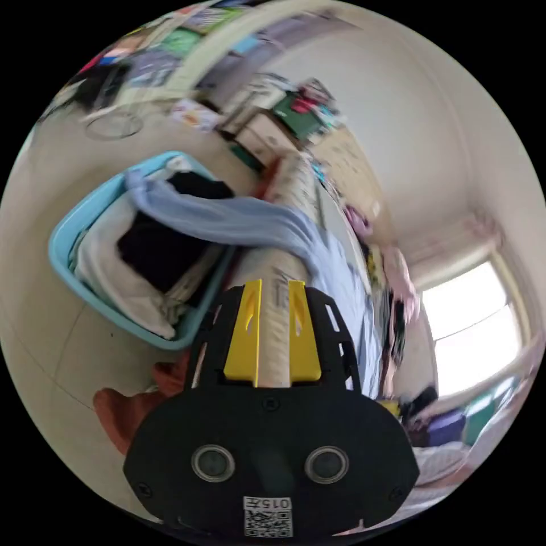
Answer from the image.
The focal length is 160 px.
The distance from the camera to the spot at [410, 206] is 1.8 meters.
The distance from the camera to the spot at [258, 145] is 1.3 meters.
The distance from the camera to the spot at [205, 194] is 0.5 meters.
